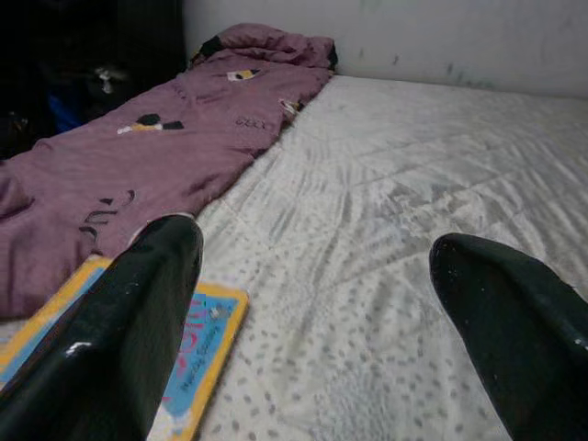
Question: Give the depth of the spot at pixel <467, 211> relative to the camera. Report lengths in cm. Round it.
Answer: 58 centimetres.

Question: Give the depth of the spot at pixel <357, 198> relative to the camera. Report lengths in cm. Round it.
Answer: 60 centimetres.

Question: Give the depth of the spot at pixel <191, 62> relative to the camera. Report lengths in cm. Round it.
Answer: 134 centimetres.

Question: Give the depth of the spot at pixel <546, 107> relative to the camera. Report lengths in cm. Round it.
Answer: 109 centimetres.

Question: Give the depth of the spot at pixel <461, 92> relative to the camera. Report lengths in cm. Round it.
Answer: 120 centimetres.

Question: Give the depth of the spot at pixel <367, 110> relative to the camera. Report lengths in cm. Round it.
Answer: 99 centimetres.

